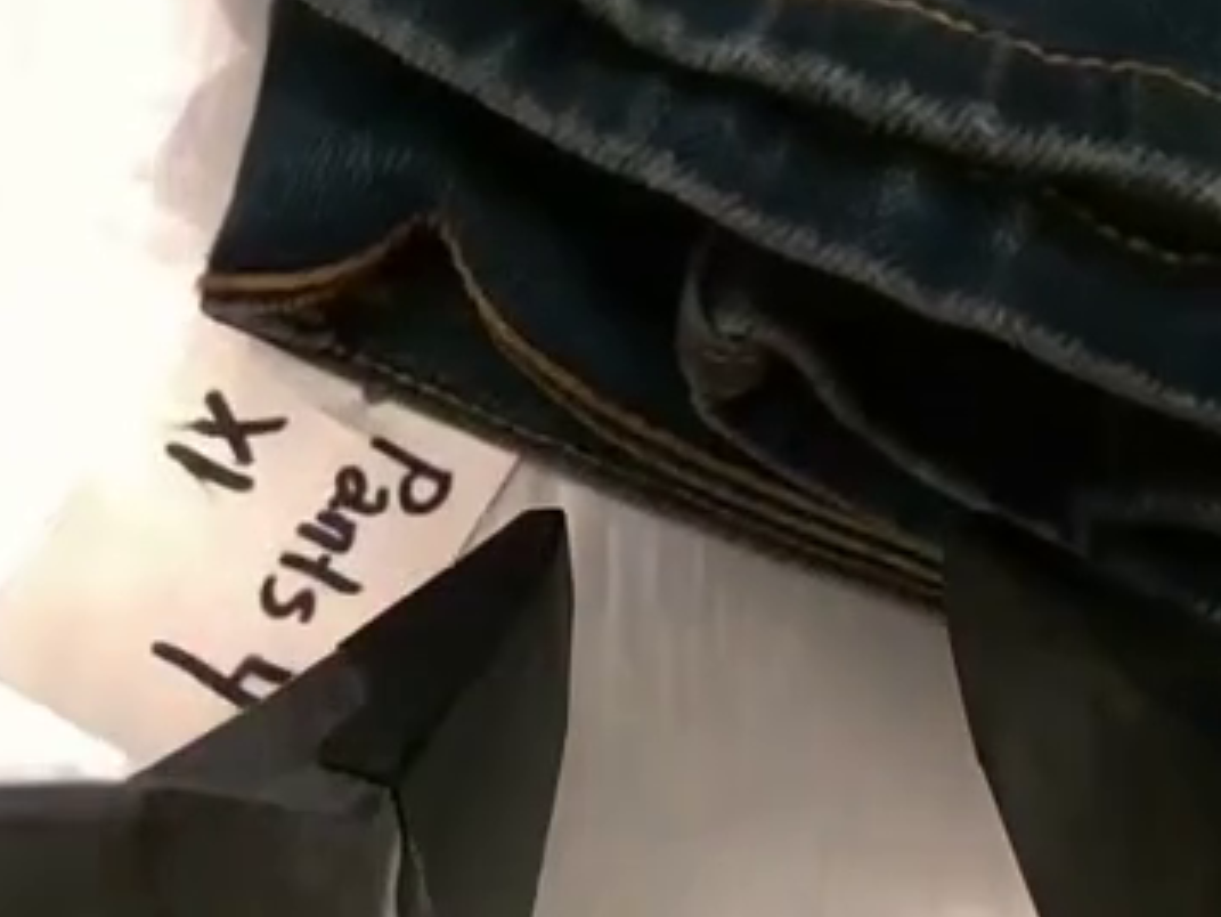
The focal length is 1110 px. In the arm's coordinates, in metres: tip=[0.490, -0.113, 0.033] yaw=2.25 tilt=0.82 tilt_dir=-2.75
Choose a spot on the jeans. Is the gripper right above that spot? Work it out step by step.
Jeans: at (1038, 141)
Where the gripper would land: (693, 612)
Offset right in the picture ~ 0.006 m
Offset up in the picture ~ 0.021 m
Picture right, in the arm's axes = (cos(yaw), sin(yaw)) = (cos(2.25), sin(2.25)) = (-0.628, 0.778)
Picture up, in the arm's axes = (-sin(yaw), cos(yaw)) = (-0.778, -0.628)
Move = offset right * picture right + offset up * picture up = 0.006 * (-0.628, 0.778) + 0.021 * (-0.778, -0.628) = (-0.020, -0.009) m
Target = tip + move = (0.490, -0.113) + (-0.020, -0.009) = (0.470, -0.122) m
Distance to move = sqrt((-0.020)**2 + (-0.009)**2) = 0.022 m
Lined up (within 0.02 m)? 0.022 >= 0.02, so no
